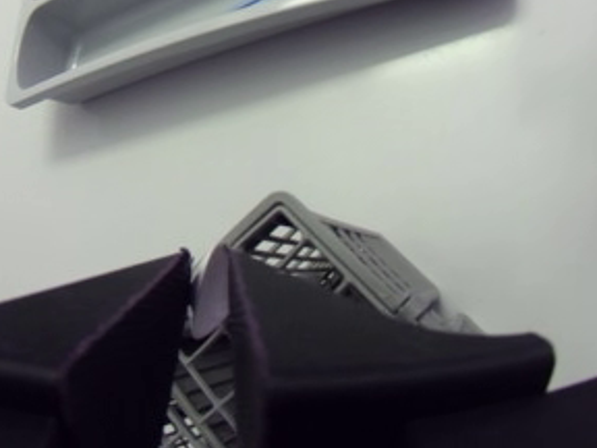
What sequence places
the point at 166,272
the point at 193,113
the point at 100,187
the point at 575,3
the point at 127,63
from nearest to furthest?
1. the point at 166,272
2. the point at 575,3
3. the point at 127,63
4. the point at 193,113
5. the point at 100,187

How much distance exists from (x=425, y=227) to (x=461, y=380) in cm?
20.1

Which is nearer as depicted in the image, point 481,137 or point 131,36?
point 481,137

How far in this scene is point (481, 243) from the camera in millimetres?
224

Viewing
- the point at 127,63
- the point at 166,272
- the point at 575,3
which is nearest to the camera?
the point at 166,272

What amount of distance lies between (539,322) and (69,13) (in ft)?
1.278

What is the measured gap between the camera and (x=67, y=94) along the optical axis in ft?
1.025

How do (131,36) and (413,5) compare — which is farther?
(131,36)

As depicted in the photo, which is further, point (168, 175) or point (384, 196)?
point (168, 175)

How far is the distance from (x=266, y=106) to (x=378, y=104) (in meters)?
0.070

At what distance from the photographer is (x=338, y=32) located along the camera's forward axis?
26.3 centimetres

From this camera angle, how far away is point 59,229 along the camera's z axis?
343mm

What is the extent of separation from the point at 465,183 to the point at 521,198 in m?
0.031

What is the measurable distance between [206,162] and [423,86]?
0.465 feet

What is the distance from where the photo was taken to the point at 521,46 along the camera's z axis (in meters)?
0.220

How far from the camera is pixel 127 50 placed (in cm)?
25.7

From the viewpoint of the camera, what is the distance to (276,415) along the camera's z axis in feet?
0.132

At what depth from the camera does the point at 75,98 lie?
1.073ft

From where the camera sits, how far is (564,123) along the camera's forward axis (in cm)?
21.0

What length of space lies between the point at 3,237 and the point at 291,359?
1.403ft

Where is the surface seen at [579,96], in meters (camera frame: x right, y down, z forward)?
(0.149, -0.058, 0.207)

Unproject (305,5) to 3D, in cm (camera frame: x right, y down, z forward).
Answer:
(0.6, -11.1, 22.3)

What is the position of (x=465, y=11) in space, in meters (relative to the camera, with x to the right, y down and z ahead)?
(0.098, -0.114, 0.234)
